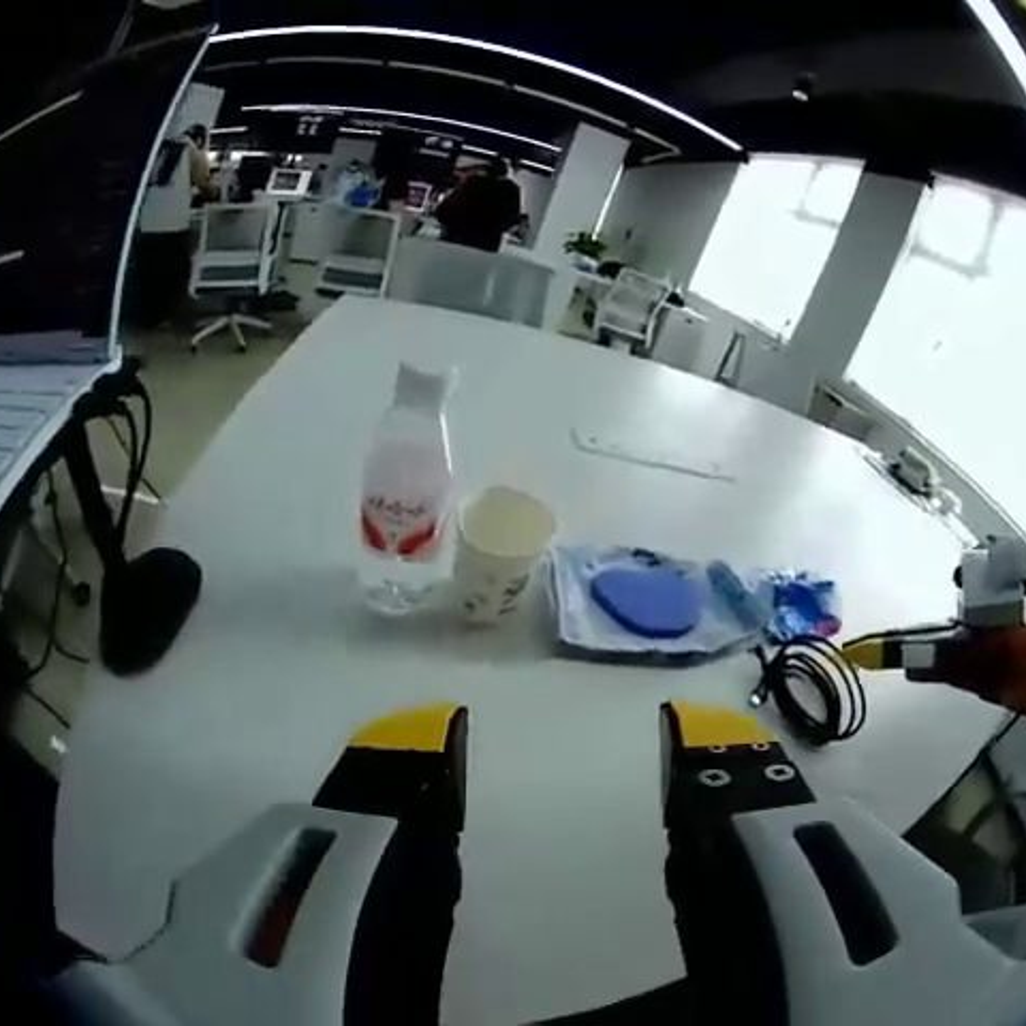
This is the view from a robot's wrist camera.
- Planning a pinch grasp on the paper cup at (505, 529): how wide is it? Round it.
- about 5 cm
